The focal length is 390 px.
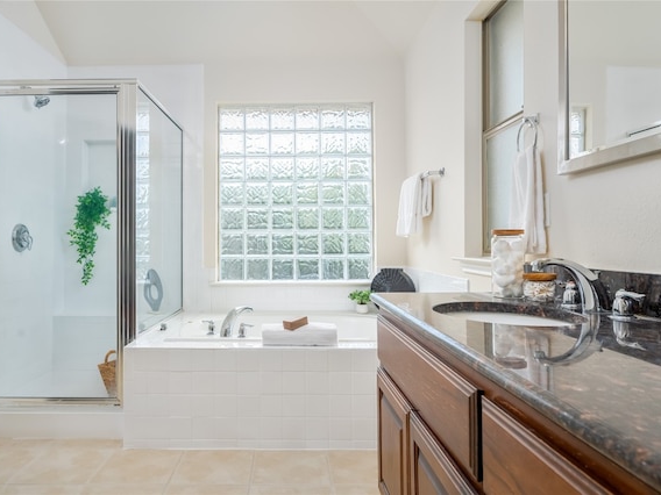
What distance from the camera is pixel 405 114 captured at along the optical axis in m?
3.16

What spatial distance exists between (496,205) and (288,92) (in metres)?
1.95

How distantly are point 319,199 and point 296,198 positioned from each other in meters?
0.19

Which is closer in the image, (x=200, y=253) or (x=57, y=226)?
(x=57, y=226)

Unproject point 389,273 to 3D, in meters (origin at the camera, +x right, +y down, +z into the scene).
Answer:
(0.45, 0.20, 3.06)

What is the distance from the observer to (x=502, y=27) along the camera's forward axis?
78.6 inches

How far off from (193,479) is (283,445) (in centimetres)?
45

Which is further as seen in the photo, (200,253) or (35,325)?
(200,253)

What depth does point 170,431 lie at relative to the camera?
2.00 meters

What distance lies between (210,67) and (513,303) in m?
2.95

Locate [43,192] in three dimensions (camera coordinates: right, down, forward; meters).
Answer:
(-1.88, -0.36, 2.52)

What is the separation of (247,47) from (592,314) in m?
3.00

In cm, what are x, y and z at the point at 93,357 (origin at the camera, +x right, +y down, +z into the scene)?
(-153, 71, 250)

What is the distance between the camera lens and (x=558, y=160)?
131cm

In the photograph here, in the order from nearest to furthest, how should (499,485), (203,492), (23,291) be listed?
1. (499,485)
2. (203,492)
3. (23,291)

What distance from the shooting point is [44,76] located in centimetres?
280

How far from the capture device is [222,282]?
10.2ft

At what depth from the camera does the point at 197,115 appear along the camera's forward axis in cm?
314

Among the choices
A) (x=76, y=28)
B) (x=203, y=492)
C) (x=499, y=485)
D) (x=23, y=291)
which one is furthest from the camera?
(x=76, y=28)

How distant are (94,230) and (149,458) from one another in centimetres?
143

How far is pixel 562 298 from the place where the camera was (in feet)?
3.84

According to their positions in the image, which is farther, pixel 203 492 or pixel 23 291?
pixel 23 291

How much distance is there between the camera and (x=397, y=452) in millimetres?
1104
